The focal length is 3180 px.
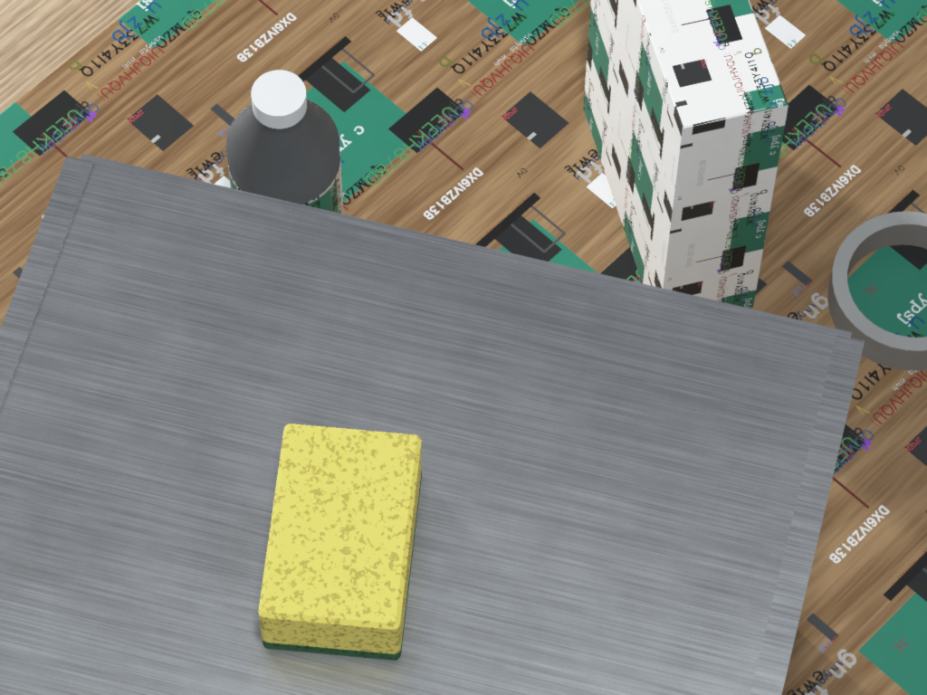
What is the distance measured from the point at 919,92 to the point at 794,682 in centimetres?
40.0

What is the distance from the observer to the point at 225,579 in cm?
141.8

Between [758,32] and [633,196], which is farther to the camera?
[633,196]

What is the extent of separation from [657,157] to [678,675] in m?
0.429

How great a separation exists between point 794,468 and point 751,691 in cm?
11.2

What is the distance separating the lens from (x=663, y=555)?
1.425 metres

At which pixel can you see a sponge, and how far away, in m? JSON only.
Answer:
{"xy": [341, 542], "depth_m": 1.386}

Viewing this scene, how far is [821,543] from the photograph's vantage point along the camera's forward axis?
1.795 metres

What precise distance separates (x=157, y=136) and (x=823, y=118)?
1.326ft

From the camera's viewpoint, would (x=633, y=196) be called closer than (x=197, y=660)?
No

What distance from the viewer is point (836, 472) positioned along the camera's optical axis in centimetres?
181.6

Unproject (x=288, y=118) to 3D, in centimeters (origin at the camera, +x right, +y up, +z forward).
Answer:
(-9.6, 12.5, 173.5)

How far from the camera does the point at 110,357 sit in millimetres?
1472

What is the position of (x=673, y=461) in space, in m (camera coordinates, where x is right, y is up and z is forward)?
(0.096, -0.052, 1.447)

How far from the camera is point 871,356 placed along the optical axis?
1847mm

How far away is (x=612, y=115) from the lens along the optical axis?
1847 millimetres

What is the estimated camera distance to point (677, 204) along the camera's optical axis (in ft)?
5.697

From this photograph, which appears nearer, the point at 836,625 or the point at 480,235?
the point at 836,625
